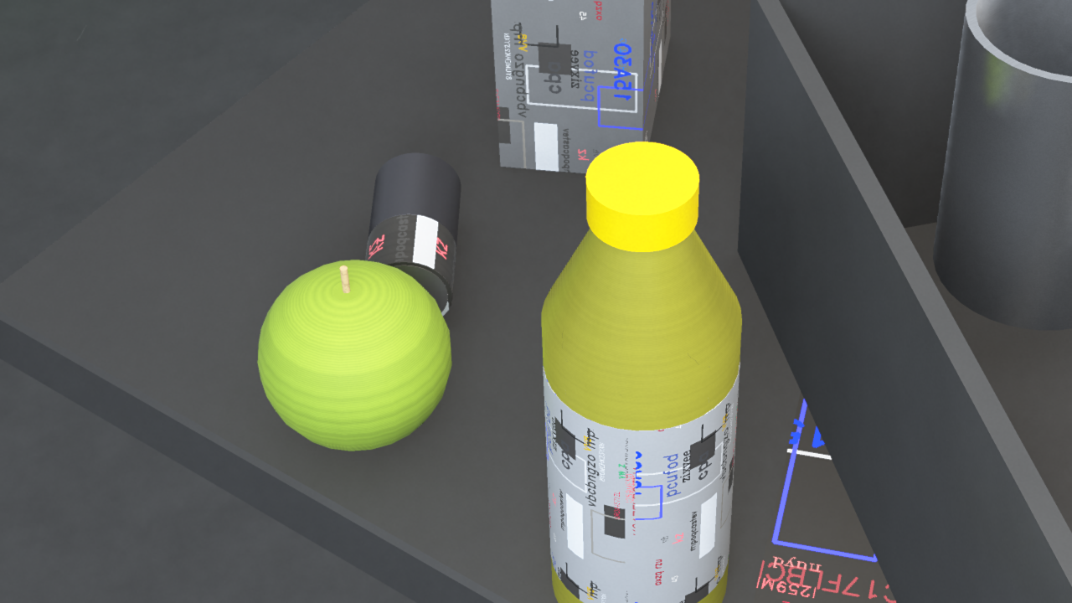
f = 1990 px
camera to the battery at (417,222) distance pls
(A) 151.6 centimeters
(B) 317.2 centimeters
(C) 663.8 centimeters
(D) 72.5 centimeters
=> D
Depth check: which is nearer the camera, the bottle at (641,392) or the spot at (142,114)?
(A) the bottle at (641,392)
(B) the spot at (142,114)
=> A
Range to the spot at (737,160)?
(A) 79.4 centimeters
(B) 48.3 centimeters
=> A
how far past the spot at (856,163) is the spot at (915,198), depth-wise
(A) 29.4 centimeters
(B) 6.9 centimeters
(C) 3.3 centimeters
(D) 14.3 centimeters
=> D
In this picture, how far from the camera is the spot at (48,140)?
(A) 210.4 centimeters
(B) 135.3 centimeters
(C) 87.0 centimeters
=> A
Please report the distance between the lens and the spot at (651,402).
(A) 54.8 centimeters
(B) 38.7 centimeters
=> A
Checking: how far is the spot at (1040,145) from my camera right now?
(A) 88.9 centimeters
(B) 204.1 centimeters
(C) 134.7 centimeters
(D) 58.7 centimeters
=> D
